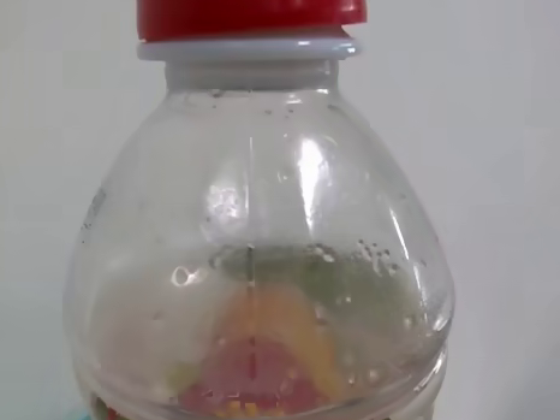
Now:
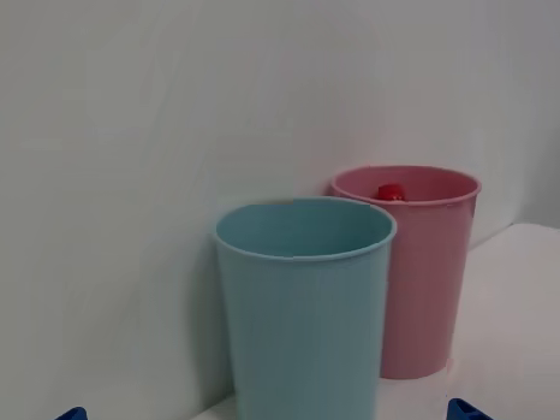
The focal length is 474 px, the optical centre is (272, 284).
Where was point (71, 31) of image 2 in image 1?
out of view
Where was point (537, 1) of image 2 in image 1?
[526, 270]
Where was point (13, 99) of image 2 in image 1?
out of view
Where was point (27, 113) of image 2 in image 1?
out of view
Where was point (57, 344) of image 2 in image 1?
out of view
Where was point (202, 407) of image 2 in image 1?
out of view
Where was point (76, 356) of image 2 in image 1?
out of view
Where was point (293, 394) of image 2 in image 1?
out of view
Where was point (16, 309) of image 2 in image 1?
out of view
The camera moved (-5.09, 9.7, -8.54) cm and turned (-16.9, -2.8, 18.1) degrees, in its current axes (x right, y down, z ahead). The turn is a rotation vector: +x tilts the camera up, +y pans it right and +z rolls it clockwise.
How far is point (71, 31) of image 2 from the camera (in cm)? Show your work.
Match in image 1: out of view, so can't triangulate
Depth ~ 34.1 cm
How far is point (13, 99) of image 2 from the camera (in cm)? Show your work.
Match in image 1: out of view, so can't triangulate
Depth ~ 33.0 cm
